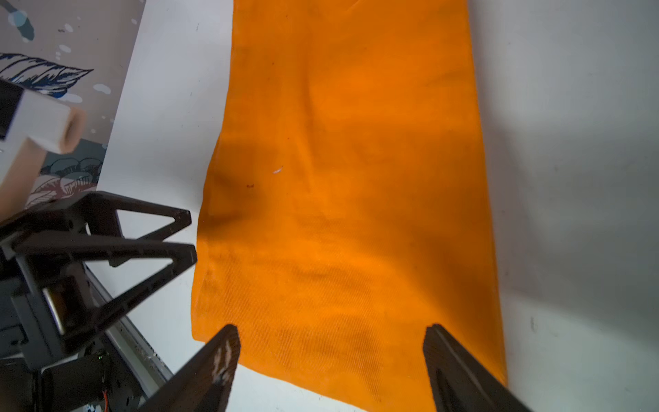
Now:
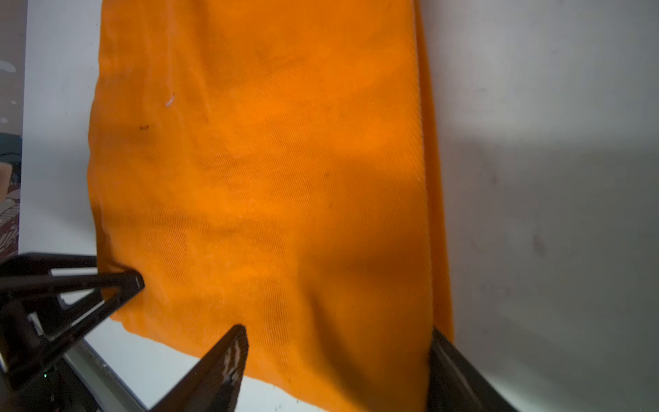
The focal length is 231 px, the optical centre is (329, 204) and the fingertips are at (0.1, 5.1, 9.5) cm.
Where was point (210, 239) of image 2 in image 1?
[301, 281]
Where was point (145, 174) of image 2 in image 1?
[247, 222]
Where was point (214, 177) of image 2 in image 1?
[309, 232]
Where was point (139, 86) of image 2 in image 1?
[251, 156]
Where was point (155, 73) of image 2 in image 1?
[265, 148]
